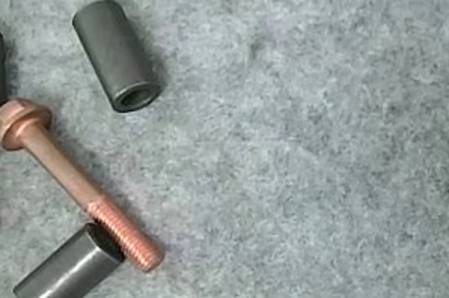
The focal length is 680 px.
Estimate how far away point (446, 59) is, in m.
0.227
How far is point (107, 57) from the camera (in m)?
0.230
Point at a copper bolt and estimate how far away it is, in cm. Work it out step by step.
Position in the image: (21, 121)
Endpoints: (1, 106), (161, 250)
Apparent size = √((161 - 1)² + (250 - 106)²) = 215 px
Actual size ≈ 7.3 cm
Depth = focal length · actual size / apparent size = 680 · 7.3 / 215 = 23.1 cm
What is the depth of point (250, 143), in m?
0.235
